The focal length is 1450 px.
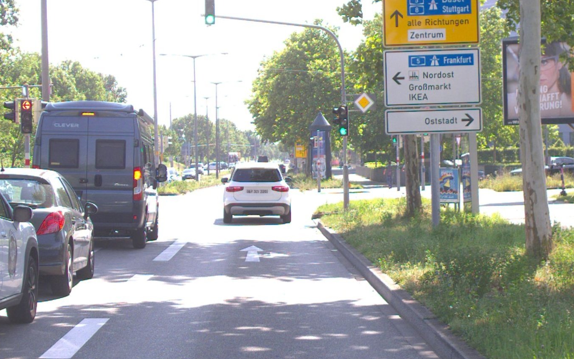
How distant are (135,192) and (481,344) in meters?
15.8

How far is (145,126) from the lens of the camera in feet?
86.0

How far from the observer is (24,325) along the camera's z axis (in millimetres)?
13712

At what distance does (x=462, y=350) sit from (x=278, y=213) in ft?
89.2

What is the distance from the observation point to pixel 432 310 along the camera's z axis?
558 inches

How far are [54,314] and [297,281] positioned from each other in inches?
214

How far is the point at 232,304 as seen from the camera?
16006 mm

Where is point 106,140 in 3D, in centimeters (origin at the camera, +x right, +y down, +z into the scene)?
(-327, -70, 2619)

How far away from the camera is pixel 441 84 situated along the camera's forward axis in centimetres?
2932

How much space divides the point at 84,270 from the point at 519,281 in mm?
5377

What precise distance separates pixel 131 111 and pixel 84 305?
1088cm

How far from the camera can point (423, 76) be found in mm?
29347

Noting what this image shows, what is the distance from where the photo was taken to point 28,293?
13.4 m

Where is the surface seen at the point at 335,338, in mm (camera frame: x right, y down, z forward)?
(440, 1423, 12992)

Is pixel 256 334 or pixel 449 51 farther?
pixel 449 51

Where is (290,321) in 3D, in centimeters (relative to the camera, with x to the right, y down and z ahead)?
(4, 139, 1426)

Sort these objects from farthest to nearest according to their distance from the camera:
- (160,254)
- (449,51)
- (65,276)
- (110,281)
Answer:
(449,51) → (160,254) → (110,281) → (65,276)

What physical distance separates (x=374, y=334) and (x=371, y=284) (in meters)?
5.69

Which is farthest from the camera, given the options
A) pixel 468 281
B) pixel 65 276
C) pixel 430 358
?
pixel 65 276

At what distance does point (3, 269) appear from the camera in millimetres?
12017

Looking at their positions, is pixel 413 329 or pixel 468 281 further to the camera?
pixel 468 281

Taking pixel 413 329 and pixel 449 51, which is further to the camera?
pixel 449 51

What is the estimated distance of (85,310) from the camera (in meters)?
15.2
